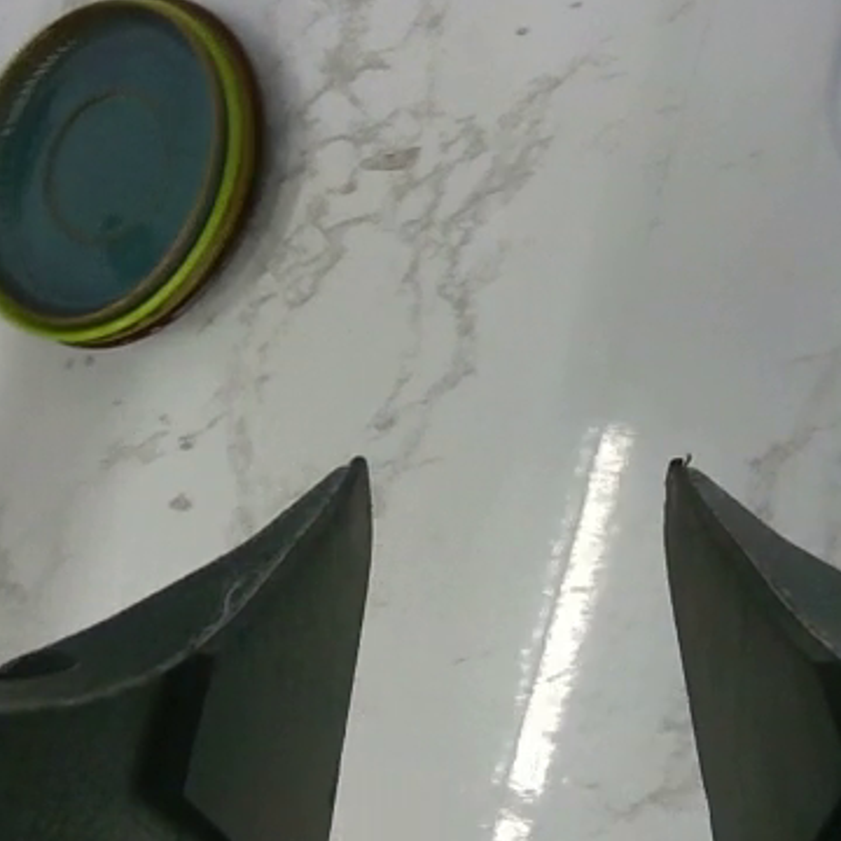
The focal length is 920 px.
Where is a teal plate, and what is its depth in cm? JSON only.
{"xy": [99, 138], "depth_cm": 39.4}
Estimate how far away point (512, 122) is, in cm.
34.7
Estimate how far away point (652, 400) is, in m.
0.31
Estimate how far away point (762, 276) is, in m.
0.30
